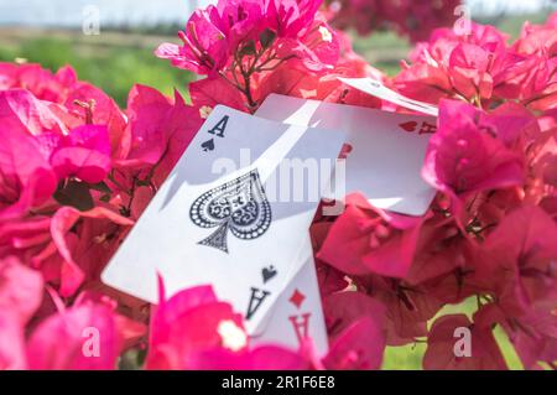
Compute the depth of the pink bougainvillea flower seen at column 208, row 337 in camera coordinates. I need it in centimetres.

About 33.2 cm

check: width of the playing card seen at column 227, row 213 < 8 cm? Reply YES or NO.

YES

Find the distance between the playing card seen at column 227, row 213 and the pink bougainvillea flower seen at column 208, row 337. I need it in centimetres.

About 6.4 cm

